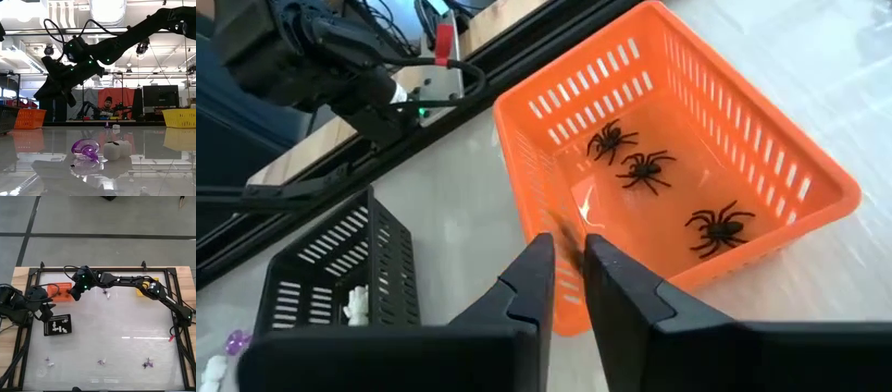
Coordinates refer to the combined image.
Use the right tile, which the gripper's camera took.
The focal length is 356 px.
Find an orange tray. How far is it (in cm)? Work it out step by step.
Location: (761, 142)
Edges: (520, 222), (766, 98)
Span in pixels = sqrt((766 - 520)^2 + (222 - 98)^2) = 275 px
Actual span: about 11.3 cm
Depth = focal length * actual span / span in pixels = 356 * 11.3 / 275 = 14.6 cm
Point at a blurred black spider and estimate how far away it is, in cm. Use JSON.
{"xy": [566, 235], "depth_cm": 18.3}
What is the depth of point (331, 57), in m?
0.26
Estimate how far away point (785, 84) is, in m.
0.20
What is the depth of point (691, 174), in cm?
19.4
